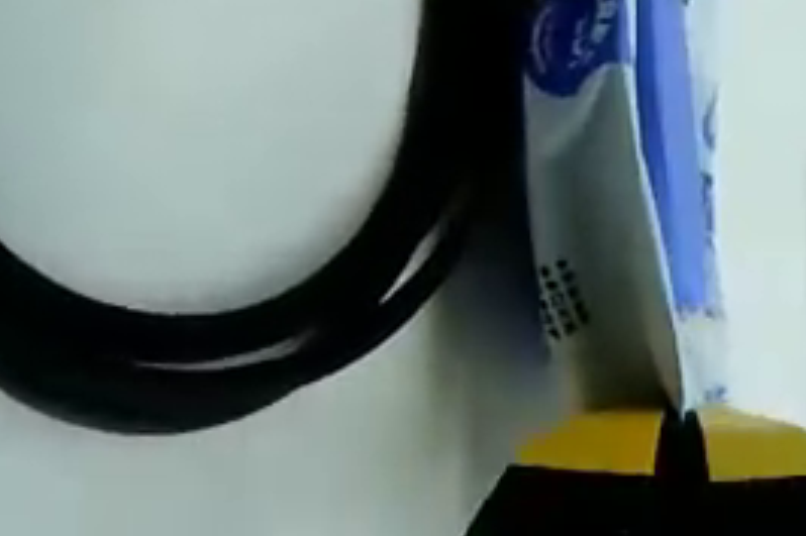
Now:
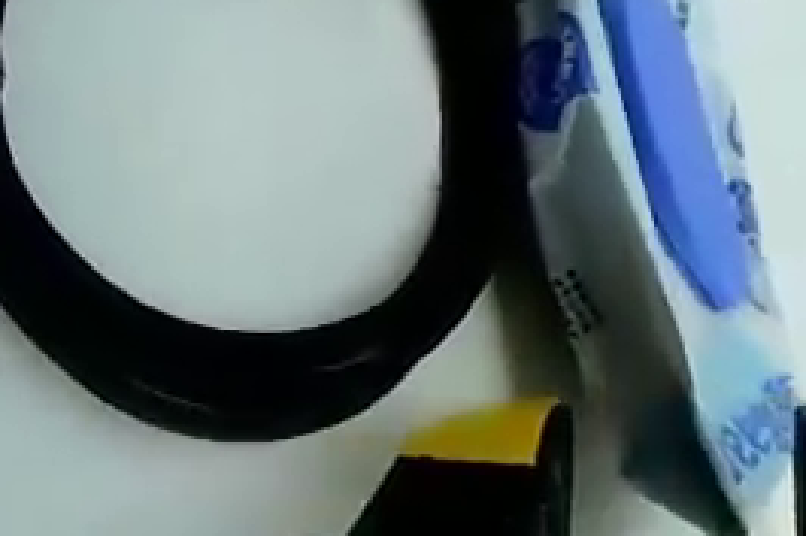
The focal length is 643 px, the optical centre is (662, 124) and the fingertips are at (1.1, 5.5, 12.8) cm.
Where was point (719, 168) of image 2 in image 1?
[697, 159]
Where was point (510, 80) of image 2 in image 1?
[521, 29]
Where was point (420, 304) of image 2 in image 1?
[354, 287]
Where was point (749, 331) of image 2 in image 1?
[703, 338]
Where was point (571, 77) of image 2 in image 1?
[604, 40]
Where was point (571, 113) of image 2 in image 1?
[597, 82]
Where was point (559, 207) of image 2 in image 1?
[561, 187]
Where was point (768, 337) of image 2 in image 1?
[714, 344]
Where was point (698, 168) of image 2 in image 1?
[687, 157]
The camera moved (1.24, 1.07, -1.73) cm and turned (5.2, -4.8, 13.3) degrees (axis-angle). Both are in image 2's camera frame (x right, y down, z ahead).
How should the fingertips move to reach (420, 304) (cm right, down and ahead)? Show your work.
Match in image 1: (354, 287)
Lens distortion: large, but it mostly cancels out here
Corrected for the turn = (354, 287) rotated by (-5.2, 4.8, -13.3) degrees = (460, 405)
Parallax in y = 405 - 304 = 101 px
Pixels from centre = 405 - 124 = 281 px
Depth = (focal length × move down - pixels from centre × move ahead) / parallax = (643 × 1.07 - 281 × (-1.73)) / 101 = (688.01 - (-486.13)) / 101 = 1174.14 / 101 = 11.6 cm
Right of the camera ≈ -4.7 cm
Down from the camera ≈ 3.5 cm
Offset = (right, down, depth) - fingertips = (-4.7, 3.5, 11.6) - (1.1, 5.5, 12.8) = (-5.8, -2.0, -1.2) cm
Is that point where the fingertips would close? no
